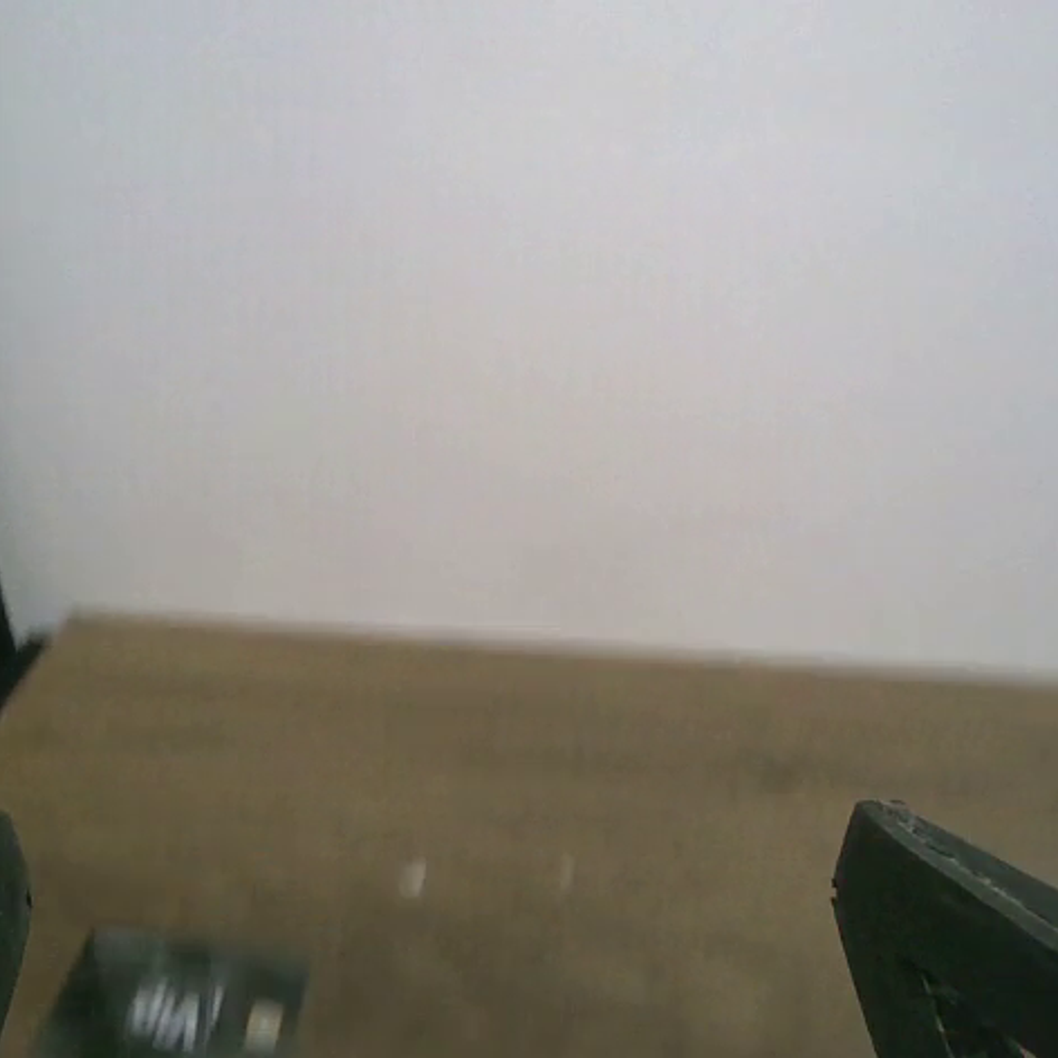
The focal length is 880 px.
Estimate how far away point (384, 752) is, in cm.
42.1
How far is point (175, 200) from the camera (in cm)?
38.6
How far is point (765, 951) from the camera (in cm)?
33.5
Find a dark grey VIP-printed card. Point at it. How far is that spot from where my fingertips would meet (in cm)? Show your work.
Where the fingertips would meet: at (431, 865), depth: about 9.5 cm
Dark grey VIP-printed card: at (151, 1003), depth: about 31.0 cm
Ahead = object depth - fingertip depth = 31.0 - 9.5 = 21.5 cm
Right of the fingertips: about -9.9 cm
Down from the fingertips: about 12.8 cm
Straight-line distance = sqrt(ahead^2 + right^2 + down^2) = sqrt(21.5^2 + (-9.9)^2 + 12.8^2) = 26.9 cm
